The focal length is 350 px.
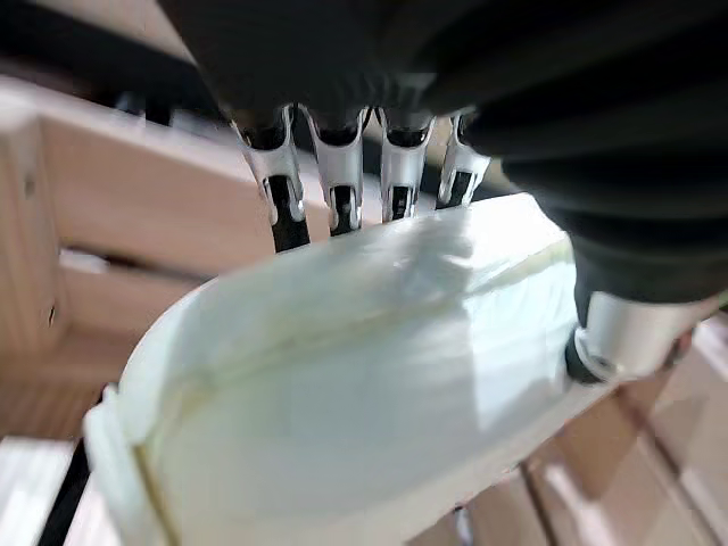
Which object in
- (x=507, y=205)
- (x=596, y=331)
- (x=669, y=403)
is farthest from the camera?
(x=669, y=403)

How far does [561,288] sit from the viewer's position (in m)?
0.115

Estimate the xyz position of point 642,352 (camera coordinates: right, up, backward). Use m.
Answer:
(0.063, -0.013, -0.083)

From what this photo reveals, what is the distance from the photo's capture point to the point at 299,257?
0.375 feet

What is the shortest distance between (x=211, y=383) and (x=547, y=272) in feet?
0.351

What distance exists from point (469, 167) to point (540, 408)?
3.26 inches

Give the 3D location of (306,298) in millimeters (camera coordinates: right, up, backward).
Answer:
(-19, -1, -105)

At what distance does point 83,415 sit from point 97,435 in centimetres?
16.3

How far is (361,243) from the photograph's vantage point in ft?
0.394

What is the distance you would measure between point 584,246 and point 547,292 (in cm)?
4.5

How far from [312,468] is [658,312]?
0.089 m

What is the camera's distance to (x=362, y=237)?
0.403 feet

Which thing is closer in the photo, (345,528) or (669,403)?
(345,528)

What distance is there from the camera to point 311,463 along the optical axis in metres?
0.096

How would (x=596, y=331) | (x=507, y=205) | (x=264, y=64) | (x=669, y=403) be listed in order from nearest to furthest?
(x=264, y=64) → (x=596, y=331) → (x=507, y=205) → (x=669, y=403)

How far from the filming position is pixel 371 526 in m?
0.094

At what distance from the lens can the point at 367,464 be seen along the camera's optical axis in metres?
0.097

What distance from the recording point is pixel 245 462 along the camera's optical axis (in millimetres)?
91

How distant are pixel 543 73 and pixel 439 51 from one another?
1.6 centimetres

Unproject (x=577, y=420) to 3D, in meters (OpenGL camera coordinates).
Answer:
(0.205, -0.126, -0.357)

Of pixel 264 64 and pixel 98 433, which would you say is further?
pixel 98 433

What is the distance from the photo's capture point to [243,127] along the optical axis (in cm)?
9.4

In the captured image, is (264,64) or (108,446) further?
(108,446)
